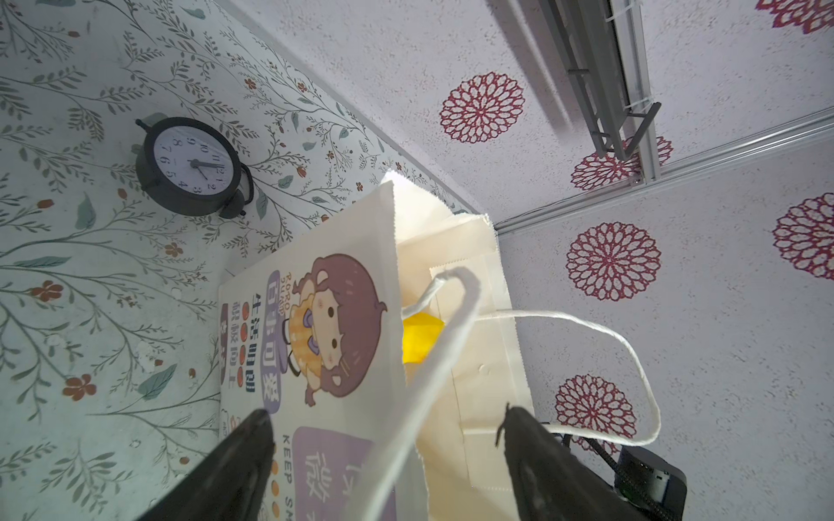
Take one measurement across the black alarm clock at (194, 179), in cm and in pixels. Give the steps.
Real span: about 9.5 cm
Endpoints: (194, 120), (194, 215)
Apparent span = 215 - 120 = 95 px
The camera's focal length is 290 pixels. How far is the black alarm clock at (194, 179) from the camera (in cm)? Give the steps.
Distance from the camera = focal length * real span / apparent span = 290 * 9.5 / 95 = 29.0 cm
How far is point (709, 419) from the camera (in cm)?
60.1
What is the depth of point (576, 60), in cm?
39.9
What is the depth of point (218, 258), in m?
0.329
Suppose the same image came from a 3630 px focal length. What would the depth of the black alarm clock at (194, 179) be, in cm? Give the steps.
Distance from the camera = focal length * real span / apparent span = 3630 * 9.5 / 95 = 363.0 cm
